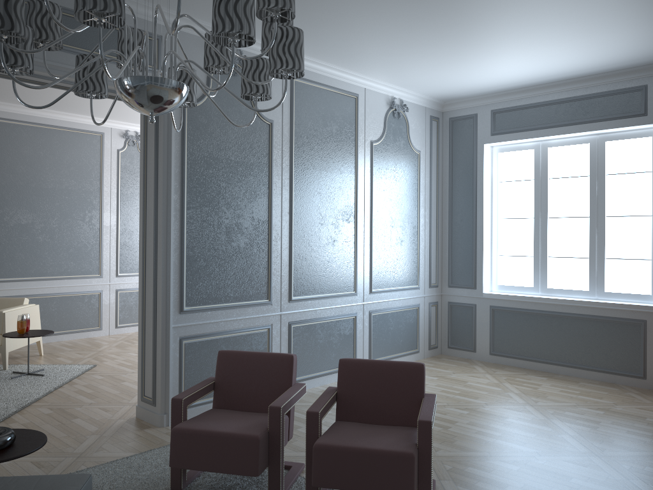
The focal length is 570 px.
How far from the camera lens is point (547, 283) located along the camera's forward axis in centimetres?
557

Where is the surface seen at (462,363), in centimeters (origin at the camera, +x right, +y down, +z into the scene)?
(137, 130, 573)

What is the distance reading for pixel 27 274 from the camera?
654cm

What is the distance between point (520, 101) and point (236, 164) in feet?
10.1

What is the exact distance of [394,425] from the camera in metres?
2.83

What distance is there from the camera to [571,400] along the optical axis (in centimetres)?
444

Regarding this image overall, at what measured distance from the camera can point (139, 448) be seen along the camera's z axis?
3361 mm

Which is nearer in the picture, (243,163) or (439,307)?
(243,163)

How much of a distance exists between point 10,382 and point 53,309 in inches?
80.3

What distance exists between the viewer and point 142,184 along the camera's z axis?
3941mm

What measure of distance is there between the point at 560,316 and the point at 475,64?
2.47m

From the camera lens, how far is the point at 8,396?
440cm

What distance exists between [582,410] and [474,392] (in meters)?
0.82

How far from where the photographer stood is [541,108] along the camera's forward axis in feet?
17.9

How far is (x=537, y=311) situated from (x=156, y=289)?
3.61 meters

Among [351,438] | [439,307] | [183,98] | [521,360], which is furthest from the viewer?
[439,307]

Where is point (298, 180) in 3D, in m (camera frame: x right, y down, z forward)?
(-0.23, -0.45, 4.64)

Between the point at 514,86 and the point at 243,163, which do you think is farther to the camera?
the point at 514,86

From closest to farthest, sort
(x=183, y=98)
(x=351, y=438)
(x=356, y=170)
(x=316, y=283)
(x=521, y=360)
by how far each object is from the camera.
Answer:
1. (x=183, y=98)
2. (x=351, y=438)
3. (x=316, y=283)
4. (x=356, y=170)
5. (x=521, y=360)

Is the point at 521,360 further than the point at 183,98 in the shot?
Yes

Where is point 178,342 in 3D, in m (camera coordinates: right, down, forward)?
(-1.00, 0.73, 3.83)

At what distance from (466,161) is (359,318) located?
6.95 ft

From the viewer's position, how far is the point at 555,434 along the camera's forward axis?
366 centimetres
